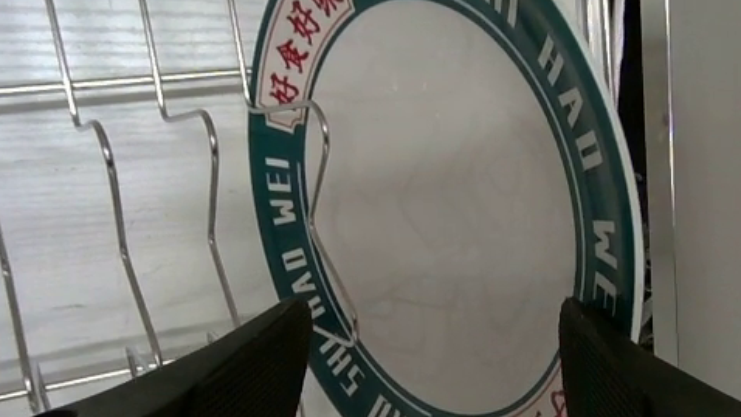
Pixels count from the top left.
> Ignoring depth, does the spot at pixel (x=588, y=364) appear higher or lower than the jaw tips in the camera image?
lower
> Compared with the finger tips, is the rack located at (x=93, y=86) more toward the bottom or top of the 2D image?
top
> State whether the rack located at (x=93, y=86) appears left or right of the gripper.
left
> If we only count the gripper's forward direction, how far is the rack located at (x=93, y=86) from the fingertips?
about 11 cm
